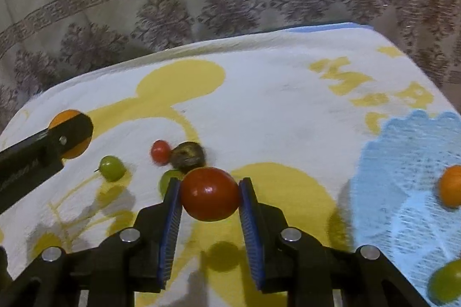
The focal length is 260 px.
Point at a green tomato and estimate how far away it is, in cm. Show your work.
Location: (113, 169)
Opposite edges: (102, 157), (120, 178)
Apparent span = √((120 − 102)² + (178 − 157)²) = 28 px
Actual span ≈ 3.2 cm
Distance = focal length × actual span ÷ apparent span = 260 × 3.2 ÷ 28 = 29.7 cm
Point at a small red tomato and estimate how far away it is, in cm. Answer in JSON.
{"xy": [209, 194], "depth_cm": 11.2}
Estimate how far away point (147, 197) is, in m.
0.268
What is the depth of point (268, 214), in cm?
8.8
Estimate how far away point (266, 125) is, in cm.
30.4
